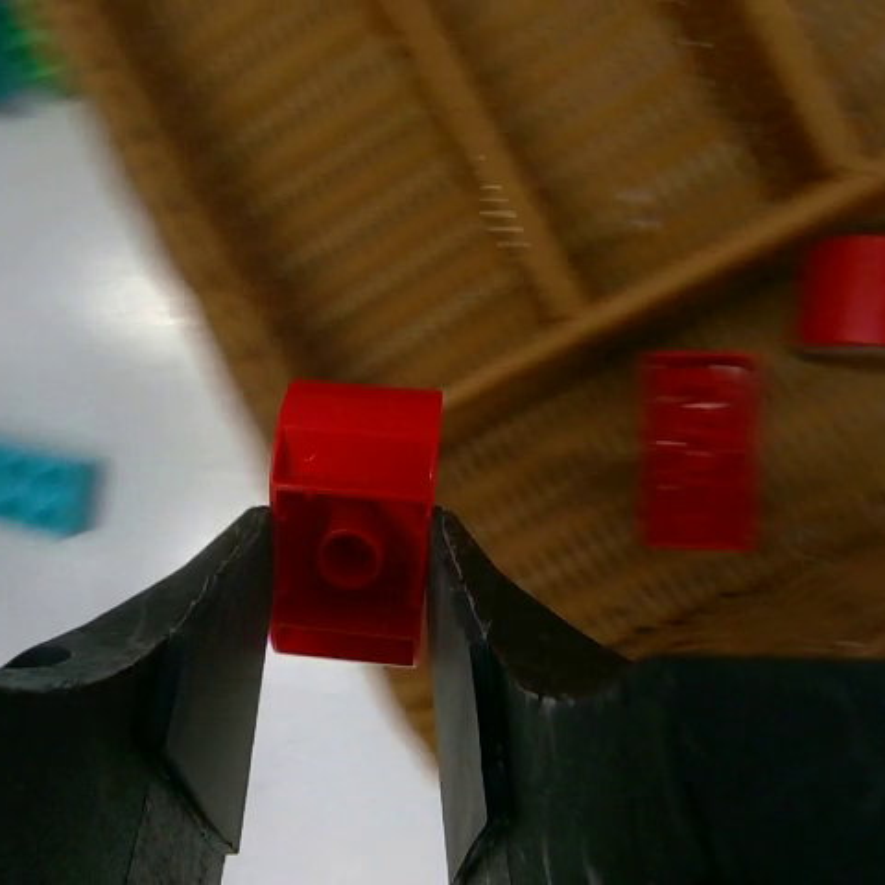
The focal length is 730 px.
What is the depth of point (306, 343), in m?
0.263
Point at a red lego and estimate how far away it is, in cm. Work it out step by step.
Pixel: (354, 456)
Endpoints: (337, 658), (361, 386)
Size in the image = √((361 - 337)² + (658 - 386)²) = 273 px
Real size ≈ 5.6 cm
Depth = focal length × real size / size in the image = 730 × 5.6 / 273 = 15.0 cm
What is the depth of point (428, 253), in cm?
26.4
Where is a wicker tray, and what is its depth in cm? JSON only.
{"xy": [613, 124], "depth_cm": 25.3}
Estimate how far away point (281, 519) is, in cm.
13.8
